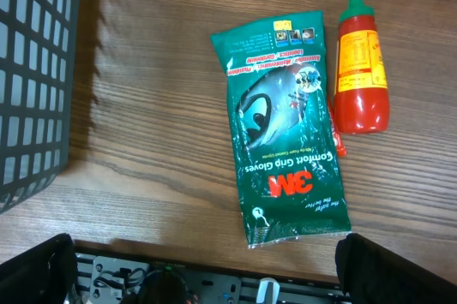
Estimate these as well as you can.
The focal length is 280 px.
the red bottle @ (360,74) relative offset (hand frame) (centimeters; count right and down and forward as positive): 17.4, -1.0, 25.9
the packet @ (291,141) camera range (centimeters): 36.1
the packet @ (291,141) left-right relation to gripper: right
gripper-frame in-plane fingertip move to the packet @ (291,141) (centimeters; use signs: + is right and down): 10.5, 7.7
